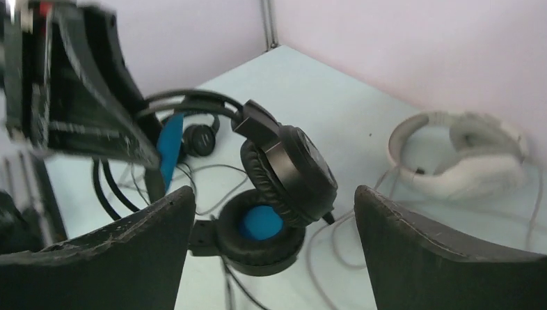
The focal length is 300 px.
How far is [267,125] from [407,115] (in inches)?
19.58

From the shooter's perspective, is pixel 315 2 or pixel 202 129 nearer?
pixel 202 129

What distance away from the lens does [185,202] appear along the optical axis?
0.134m

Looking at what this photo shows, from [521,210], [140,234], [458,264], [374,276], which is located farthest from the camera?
[521,210]

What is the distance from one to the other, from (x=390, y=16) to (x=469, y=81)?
20.0cm

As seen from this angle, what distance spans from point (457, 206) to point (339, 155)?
0.217 m

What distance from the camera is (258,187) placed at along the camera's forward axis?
256mm

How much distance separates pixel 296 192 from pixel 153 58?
0.689 meters

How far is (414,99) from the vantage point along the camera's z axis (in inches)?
25.86

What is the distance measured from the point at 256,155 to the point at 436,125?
468mm

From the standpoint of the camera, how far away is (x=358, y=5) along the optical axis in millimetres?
651

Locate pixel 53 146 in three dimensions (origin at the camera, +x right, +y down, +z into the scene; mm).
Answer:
(-160, -6, 216)

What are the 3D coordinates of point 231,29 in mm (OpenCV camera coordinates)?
(-123, -366, 875)

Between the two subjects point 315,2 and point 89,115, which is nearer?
point 89,115

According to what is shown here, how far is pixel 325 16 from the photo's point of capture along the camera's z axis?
2.434ft

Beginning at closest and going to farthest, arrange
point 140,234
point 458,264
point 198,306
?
1. point 458,264
2. point 140,234
3. point 198,306

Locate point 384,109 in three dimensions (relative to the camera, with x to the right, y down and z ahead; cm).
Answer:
(24.6, -10.0, 66.3)

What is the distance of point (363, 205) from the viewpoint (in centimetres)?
13.3

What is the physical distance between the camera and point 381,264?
0.366ft

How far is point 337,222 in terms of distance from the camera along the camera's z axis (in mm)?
486

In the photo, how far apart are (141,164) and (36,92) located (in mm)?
83

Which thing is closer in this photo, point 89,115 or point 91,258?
point 91,258

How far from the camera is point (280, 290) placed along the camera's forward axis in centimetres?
42.2
